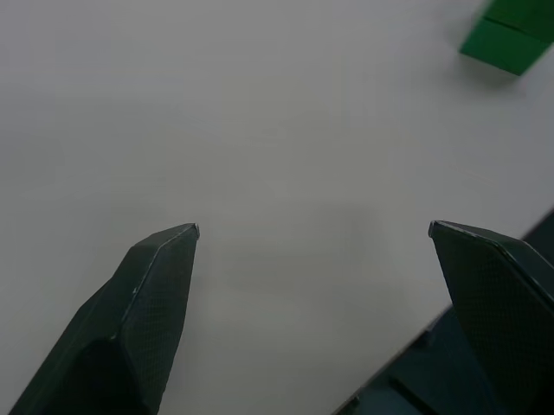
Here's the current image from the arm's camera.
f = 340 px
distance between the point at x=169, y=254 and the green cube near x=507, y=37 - 17 cm
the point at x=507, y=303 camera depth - 7 cm
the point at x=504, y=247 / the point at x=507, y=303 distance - 1 cm
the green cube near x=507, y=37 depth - 15 cm
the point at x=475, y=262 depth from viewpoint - 8 cm
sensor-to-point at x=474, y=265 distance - 8 cm
